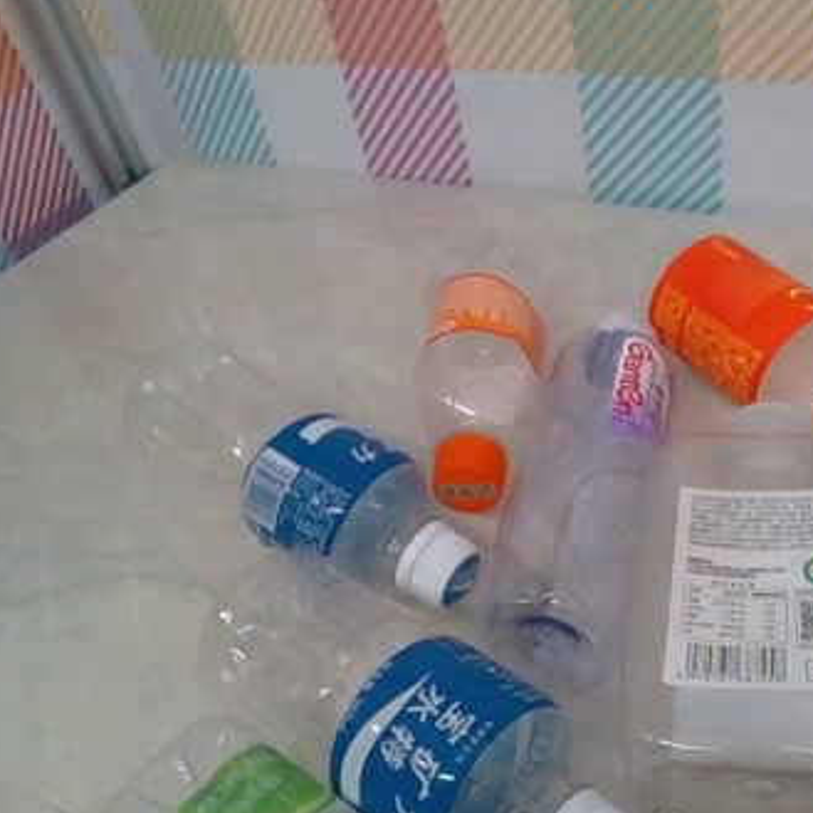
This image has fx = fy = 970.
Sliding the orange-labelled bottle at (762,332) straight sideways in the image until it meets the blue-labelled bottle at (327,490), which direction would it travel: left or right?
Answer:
left
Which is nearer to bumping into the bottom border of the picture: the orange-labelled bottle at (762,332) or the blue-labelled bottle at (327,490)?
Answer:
the blue-labelled bottle
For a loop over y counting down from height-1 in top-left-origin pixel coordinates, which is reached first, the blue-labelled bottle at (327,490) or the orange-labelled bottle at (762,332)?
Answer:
the blue-labelled bottle
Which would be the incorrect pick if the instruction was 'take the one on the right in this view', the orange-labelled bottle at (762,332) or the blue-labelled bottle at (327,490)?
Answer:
the blue-labelled bottle
